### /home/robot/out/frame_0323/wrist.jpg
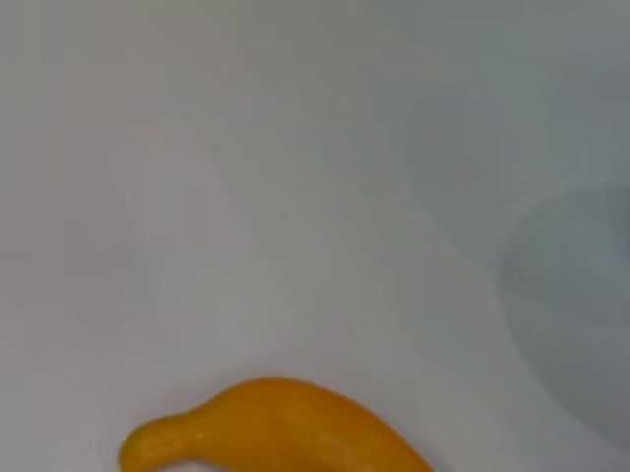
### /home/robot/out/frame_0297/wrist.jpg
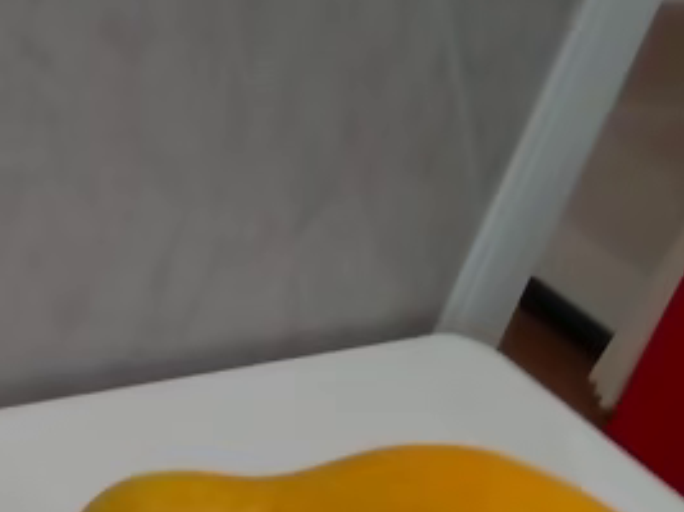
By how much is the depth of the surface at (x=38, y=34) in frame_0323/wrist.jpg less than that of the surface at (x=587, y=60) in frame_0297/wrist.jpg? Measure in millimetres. 486
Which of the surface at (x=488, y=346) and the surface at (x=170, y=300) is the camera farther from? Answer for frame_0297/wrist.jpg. surface at (x=488, y=346)
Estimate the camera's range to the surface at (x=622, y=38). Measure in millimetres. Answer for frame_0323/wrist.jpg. 386
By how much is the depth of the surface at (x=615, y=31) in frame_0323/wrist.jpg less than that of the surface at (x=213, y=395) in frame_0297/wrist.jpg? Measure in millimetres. 284
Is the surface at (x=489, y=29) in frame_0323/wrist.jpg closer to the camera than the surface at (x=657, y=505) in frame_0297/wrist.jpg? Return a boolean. True
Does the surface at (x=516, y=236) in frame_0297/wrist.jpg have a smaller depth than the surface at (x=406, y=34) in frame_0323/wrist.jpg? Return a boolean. False
